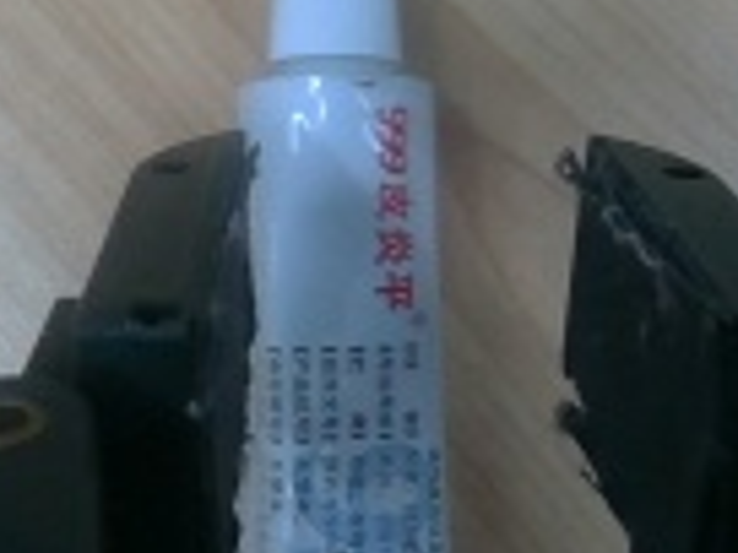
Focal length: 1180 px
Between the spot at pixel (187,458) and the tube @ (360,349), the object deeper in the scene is the tube @ (360,349).
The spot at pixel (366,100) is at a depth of 110mm.
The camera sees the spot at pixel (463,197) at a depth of 145mm.
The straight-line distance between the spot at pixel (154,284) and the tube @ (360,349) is 40mm.
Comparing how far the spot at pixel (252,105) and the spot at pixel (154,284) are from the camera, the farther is the spot at pixel (252,105).
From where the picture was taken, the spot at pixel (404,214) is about 114mm away.
